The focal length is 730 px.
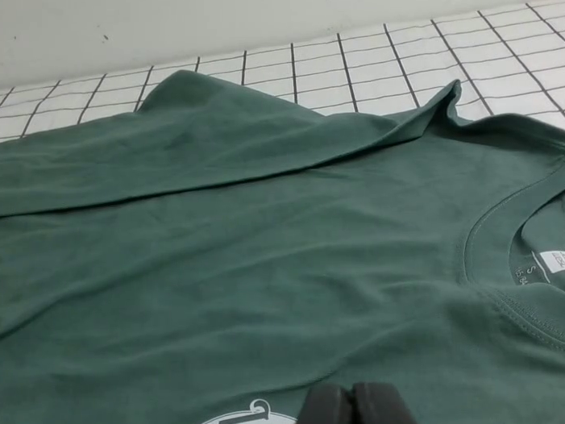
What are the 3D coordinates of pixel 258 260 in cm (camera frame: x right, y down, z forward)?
(-1.4, 2.8, 42.1)

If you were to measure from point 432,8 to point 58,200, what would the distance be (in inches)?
16.54

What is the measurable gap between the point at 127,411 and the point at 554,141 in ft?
1.008

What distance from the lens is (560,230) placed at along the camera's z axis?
392 millimetres

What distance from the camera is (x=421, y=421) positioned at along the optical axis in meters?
0.296

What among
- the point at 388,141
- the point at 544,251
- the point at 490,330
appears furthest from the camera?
the point at 388,141

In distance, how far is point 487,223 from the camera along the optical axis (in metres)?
0.409

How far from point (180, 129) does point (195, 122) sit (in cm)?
1.2

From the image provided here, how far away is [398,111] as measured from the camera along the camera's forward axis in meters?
0.563

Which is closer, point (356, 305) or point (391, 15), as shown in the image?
point (356, 305)

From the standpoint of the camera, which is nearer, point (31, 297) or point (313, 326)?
point (313, 326)

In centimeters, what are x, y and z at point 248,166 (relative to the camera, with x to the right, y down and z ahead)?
(-2.3, -3.2, 51.4)

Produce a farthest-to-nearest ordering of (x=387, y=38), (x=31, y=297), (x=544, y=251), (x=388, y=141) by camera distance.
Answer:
(x=387, y=38), (x=388, y=141), (x=31, y=297), (x=544, y=251)

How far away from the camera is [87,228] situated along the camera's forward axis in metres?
0.484

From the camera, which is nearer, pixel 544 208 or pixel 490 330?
pixel 490 330

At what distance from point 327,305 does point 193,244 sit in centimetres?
10.5

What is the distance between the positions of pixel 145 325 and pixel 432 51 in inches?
15.49

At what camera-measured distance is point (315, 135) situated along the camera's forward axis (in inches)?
20.41

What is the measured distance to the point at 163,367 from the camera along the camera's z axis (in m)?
0.357

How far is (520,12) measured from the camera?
0.704 metres

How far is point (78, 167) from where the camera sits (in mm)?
556

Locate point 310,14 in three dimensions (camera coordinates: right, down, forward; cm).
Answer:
(2.9, -19.5, 73.7)

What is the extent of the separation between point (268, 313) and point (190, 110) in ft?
0.828
